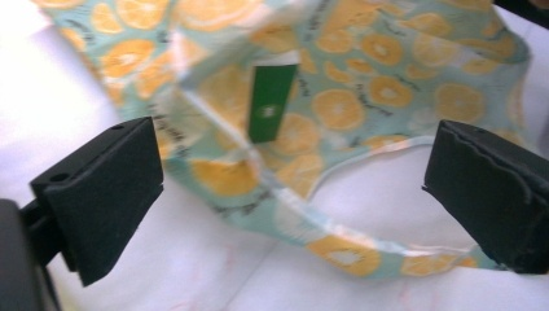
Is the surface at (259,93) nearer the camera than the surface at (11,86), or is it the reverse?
For the surface at (259,93) versus the surface at (11,86), closer to the camera is the surface at (259,93).

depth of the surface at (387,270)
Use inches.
In camera coordinates, the surface at (387,270) has a depth of 7.4 in.

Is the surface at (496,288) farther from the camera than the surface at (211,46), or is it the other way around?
Between the surface at (211,46) and the surface at (496,288), the one that lies farther from the camera is the surface at (496,288).

